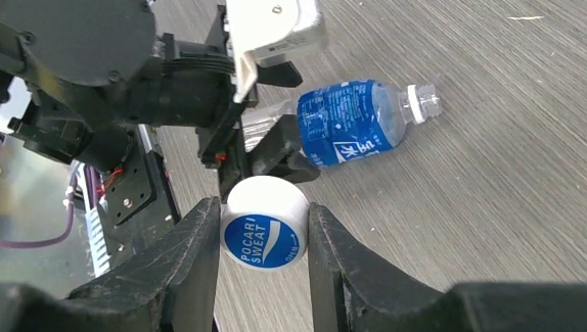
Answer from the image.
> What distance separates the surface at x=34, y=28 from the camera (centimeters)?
Approximately 17 cm.
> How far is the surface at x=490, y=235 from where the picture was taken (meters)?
Roughly 0.33 m from the viewpoint.
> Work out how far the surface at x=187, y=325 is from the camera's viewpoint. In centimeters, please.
9 cm.
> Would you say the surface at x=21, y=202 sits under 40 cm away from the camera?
nope
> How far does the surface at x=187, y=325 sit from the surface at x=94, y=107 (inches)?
About 7 in, straight-line.
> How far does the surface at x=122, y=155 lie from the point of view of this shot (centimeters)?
Roughly 54 cm.
